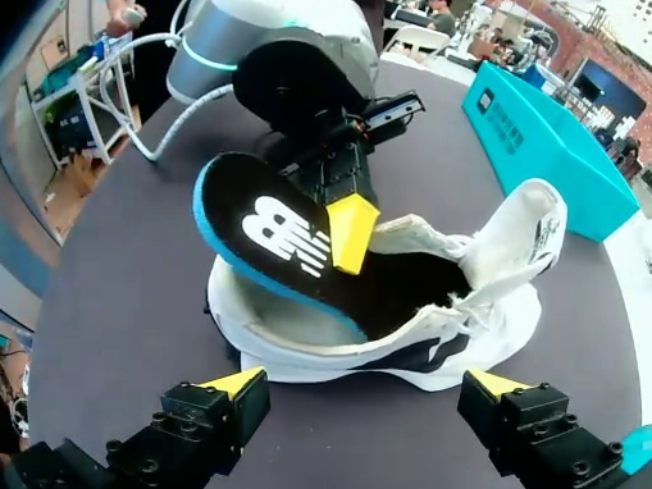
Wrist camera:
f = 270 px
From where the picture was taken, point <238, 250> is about 9 cm away.
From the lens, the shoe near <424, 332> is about 13 cm away.
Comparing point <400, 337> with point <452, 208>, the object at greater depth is point <452, 208>.
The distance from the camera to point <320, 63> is 14 cm.
